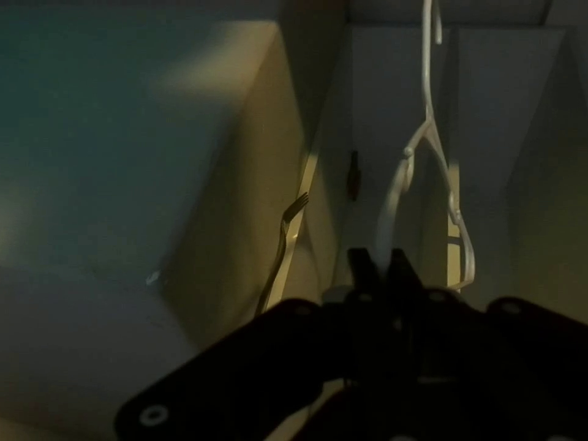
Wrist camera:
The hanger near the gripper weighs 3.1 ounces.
- Tell me the distance between the camera and the divider @ (454, 257).
- 499 mm
- Distance, point (297, 32) to the divider @ (454, 257)?
- 299 mm
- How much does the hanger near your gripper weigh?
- The hanger weighs 3.1 ounces.
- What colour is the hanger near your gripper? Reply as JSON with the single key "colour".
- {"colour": "white"}
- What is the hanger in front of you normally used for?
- It is normally used for hanging up clothes.
- Quick one: how much further out is point (501, 276) than point (297, 32)?
- 466 mm
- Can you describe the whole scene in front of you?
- The view is dim, with my dark gripper at the bottom and a white hanger just above its fingers. Behind it are pale, box-like compartments with upright walls, and a large bluish surface fills the left side. A thin item with a bent end leans near the middle, and a small dark reddish object is visible further back.
